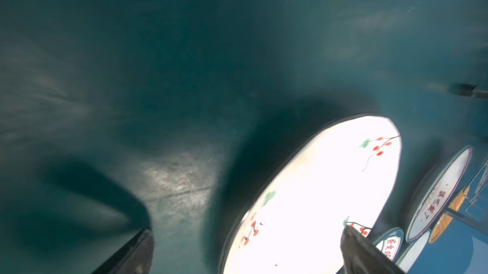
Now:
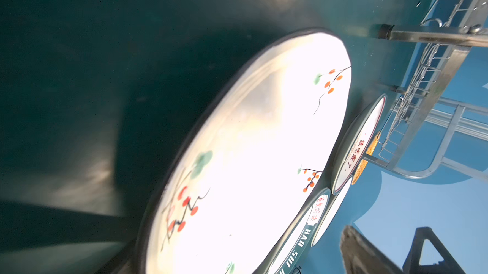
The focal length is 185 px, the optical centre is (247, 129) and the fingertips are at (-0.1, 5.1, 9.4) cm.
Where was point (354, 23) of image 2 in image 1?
[431, 81]
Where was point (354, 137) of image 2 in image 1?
[431, 187]
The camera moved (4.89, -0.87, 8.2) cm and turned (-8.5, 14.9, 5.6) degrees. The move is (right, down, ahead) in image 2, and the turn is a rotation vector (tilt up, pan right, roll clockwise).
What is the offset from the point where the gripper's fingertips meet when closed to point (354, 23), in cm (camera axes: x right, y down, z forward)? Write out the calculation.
In image 1: (431, 81)
Lens distortion: small, but non-square pixels can throw off triangulation
Depth by eye ~ 16.7 cm
Right of the camera ~ 9.7 cm
Down from the camera ~ -8.9 cm
Offset = (right, down, depth) - fingertips = (9.7, -8.9, 16.7) - (-0.1, 5.1, 9.4) = (9.8, -14.0, 7.3) cm
Would the fingertips close on that exact spot? no
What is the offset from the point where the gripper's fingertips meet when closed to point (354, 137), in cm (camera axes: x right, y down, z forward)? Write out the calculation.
In image 1: (431, 187)
Lens distortion: small
Corrected for the turn = (431, 187) rotated by (8.5, -14.9, -5.6) degrees = (353, 138)
Parallax in x = 353 - 354 = -1 px, too small to triangulate
Depth by eye ~ 28.3 cm
Right of the camera = (x - centre x) * depth / focal length = (354 - 247) * 28.3 / 185 = 16.4 cm
Down from the camera = (y - centre y) * depth / focal length = (137 - 129) * 28.3 / 185 = 1.2 cm
Offset = (right, down, depth) - fingertips = (16.4, 1.2, 28.3) - (-0.1, 5.1, 9.4) = (16.5, -3.9, 18.9) cm
Would the fingertips close on that exact spot? no
